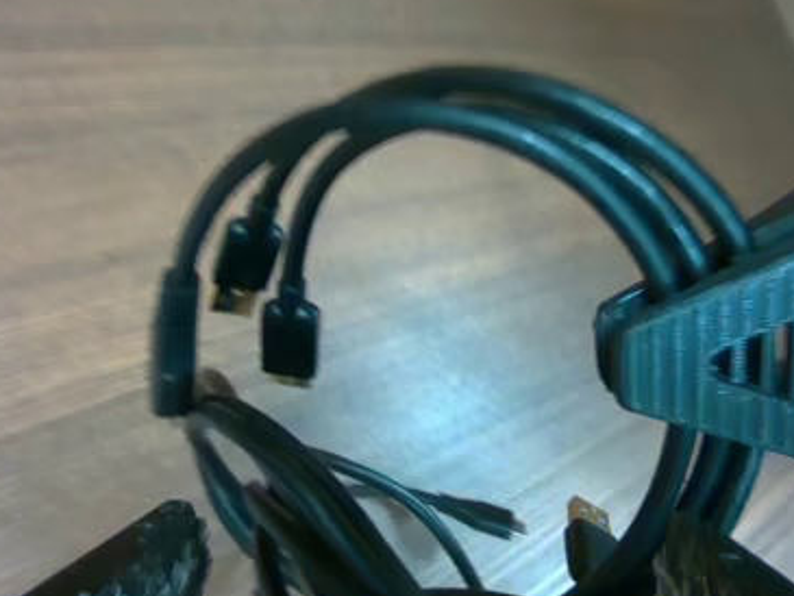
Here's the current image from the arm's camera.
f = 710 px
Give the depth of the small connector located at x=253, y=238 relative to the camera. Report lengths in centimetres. 17.1 centimetres
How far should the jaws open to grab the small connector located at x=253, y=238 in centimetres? 1.3 centimetres
